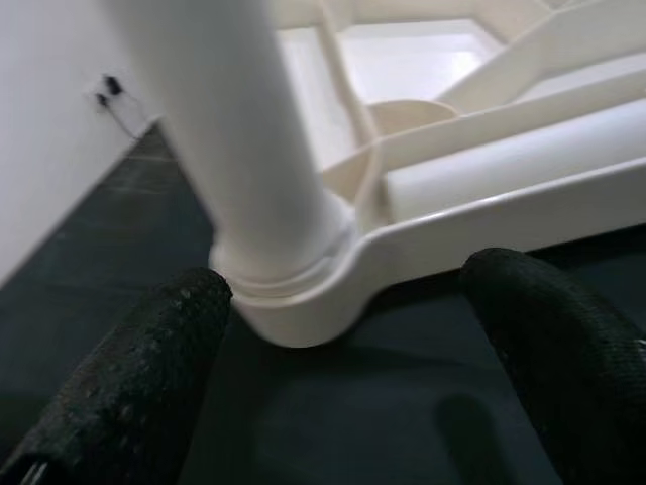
1. Can you tell how far the thick white leg seen at (216, 131) is from the camera (cm)? Digits only.
10.1
2. For this image, is point (388, 427) less than 6 cm away from the camera? True or false?
false
3. What is the depth value of the black cloth seen at (354, 424) (cm)? Digits only.
14.6
